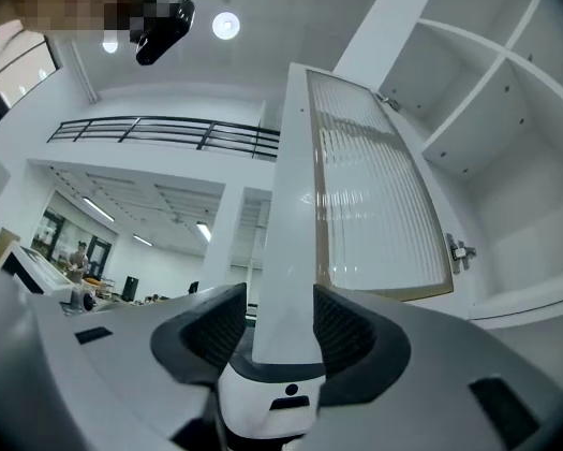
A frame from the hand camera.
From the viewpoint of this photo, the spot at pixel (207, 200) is 2.5 metres away.
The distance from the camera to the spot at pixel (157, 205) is 2.6 metres.
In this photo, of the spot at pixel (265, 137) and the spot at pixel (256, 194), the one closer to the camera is the spot at pixel (256, 194).
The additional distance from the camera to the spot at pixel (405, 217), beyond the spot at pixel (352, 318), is 0.1 metres.
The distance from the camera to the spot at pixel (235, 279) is 5.9 metres.
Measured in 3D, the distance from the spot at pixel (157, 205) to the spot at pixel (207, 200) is 1.2 metres.
